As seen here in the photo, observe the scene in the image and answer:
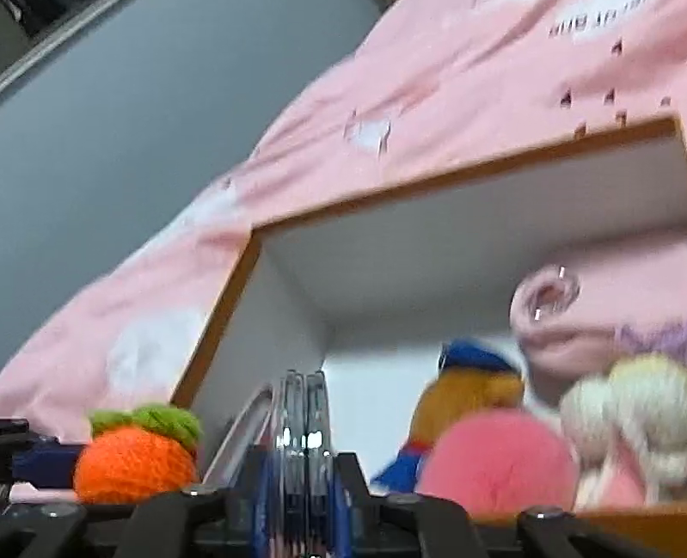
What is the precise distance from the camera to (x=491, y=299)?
44.2 cm

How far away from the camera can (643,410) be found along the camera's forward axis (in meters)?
0.246

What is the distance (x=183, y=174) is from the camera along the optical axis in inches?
68.23

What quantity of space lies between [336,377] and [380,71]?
50.9 centimetres

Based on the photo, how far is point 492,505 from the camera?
0.257 meters

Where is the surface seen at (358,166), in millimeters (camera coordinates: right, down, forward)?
(16, -114, 649)

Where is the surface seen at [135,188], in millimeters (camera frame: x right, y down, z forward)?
(-545, -242, 1627)

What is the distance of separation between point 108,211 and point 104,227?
0.044 metres

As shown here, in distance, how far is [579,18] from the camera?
663 millimetres

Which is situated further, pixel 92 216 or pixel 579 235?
pixel 92 216

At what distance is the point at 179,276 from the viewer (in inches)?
23.64

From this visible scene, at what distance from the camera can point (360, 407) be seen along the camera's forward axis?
450 millimetres

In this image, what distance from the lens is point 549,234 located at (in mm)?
383

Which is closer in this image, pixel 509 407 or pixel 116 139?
pixel 509 407

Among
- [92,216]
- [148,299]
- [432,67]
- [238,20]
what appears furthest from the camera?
[238,20]

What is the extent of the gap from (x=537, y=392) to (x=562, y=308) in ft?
0.182

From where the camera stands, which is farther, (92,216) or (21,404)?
(92,216)

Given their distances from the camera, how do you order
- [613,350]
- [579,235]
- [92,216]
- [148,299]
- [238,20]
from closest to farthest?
1. [613,350]
2. [579,235]
3. [148,299]
4. [92,216]
5. [238,20]

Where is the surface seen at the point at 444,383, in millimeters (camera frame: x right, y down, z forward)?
(55, 56, 345)

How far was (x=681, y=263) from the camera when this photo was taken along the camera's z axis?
1.039ft

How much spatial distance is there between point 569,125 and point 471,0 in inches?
21.96

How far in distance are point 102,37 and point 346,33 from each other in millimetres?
949

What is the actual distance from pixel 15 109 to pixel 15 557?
159.4 centimetres
